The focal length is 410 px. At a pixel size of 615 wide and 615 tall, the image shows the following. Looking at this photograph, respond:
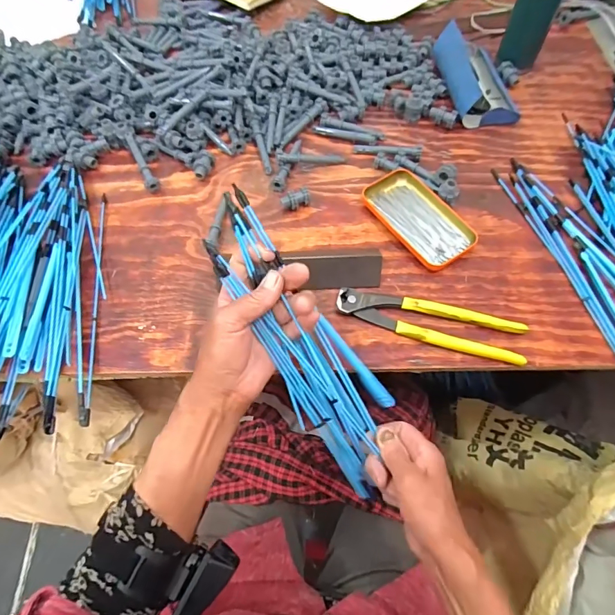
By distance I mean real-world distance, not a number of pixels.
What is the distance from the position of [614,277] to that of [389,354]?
0.281 m

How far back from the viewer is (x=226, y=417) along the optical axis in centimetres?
34.8

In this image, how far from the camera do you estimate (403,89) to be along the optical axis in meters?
0.631

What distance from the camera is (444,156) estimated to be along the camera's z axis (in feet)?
1.893

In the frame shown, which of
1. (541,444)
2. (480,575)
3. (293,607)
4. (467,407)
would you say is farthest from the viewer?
(467,407)

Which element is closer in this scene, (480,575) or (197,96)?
(480,575)

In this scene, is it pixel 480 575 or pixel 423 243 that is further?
pixel 423 243

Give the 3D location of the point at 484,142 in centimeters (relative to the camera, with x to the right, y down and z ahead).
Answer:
(25.6, -23.9, 58.6)

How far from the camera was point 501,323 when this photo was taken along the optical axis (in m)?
0.440

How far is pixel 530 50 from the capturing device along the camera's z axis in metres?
0.632

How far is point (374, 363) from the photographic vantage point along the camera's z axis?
1.420 feet

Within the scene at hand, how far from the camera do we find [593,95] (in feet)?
2.072

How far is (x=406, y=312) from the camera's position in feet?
1.520

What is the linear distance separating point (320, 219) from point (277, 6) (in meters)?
0.552

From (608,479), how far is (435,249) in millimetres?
332

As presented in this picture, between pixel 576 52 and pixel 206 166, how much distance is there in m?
0.668

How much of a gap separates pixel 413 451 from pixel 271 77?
0.566 meters

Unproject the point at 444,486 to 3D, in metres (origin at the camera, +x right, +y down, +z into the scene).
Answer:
(0.123, 0.160, 0.363)

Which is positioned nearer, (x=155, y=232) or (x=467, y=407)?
(x=155, y=232)

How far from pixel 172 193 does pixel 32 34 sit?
524 mm

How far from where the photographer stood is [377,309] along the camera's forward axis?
0.462m

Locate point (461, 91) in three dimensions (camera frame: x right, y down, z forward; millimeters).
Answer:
(227, -318, 597)

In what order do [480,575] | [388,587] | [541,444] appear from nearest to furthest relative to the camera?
[480,575] → [388,587] → [541,444]
